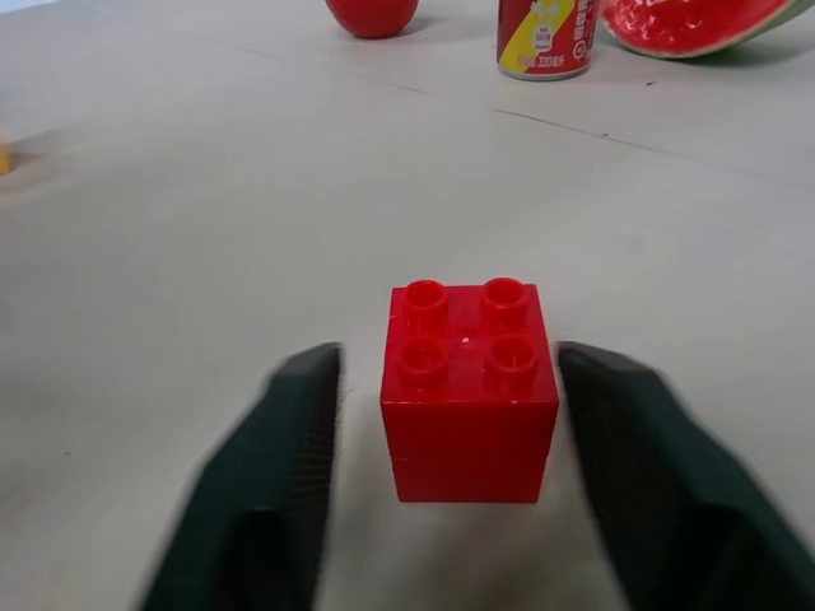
Question: Roughly how long would you say the cube is, in centimetres? Write numbers in words.
Answer: five centimetres

Question: Please report the distance between the lens and the cube. (Unit: centimetres) Write numbers in words.
Answer: nine centimetres

Question: I'd like to know the width of the cube. (Unit: centimetres) Write numbers in words.
Answer: three centimetres

